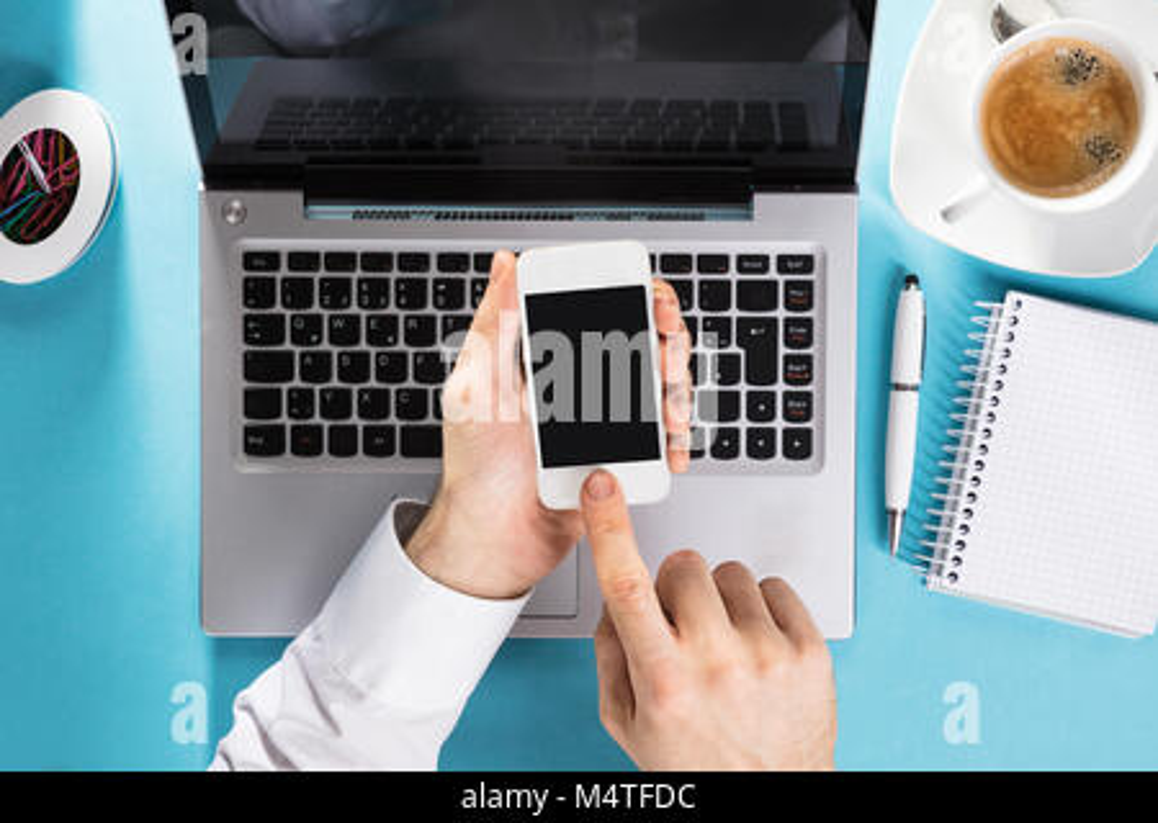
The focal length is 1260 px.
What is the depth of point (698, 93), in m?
0.560
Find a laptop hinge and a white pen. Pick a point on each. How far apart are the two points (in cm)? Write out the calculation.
Laptop hinge: at (531, 191), depth ≈ 61.0 cm
White pen: at (904, 407), depth ≈ 62.6 cm
Offset in the image plane ≈ 21.3 cm
Depth offset = 62.6 - 61.0 = 1.6 cm
Straight-line distance = sqrt(offset in the image plane^2 + depth offset^2) = sqrt(21.3^2 + 1.6^2) = 21.4 cm
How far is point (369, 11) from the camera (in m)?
0.527
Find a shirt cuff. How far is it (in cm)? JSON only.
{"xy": [410, 626], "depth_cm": 59.0}
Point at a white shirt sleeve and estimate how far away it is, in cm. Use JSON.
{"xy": [371, 669], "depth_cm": 59.1}
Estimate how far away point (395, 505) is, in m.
0.601
